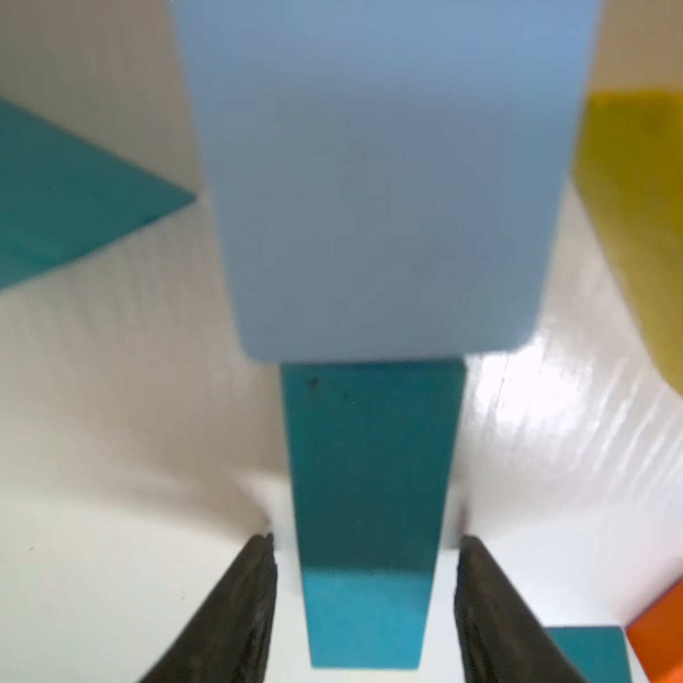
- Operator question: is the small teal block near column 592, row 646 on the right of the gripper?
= Yes.
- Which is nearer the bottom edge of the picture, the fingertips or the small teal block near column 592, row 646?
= The small teal block near column 592, row 646.
